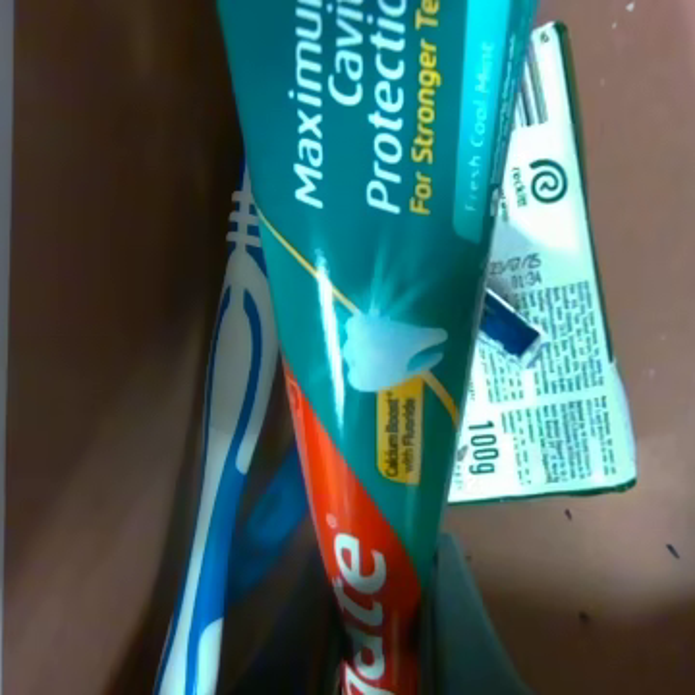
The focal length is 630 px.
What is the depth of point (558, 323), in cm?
11.4
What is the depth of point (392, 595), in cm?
7.2
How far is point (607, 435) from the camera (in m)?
0.116
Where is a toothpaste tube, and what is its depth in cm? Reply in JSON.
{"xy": [373, 80], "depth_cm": 5.8}
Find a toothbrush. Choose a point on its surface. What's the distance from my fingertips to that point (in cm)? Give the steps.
Where the fingertips would meet: pixel (352, 576), depth ~ 9.5 cm
Toothbrush: pixel (246, 338), depth ~ 11.1 cm
Ahead = object depth - fingertip depth = 11.1 - 9.5 = 1.6 cm
Right of the fingertips ~ -1.9 cm
Down from the fingertips ~ -3.6 cm
Distance = sqrt(ahead**2 + right**2 + down**2) = sqrt(1.6**2 + (-1.9)**2 + (-3.6)**2) = 4.4 cm
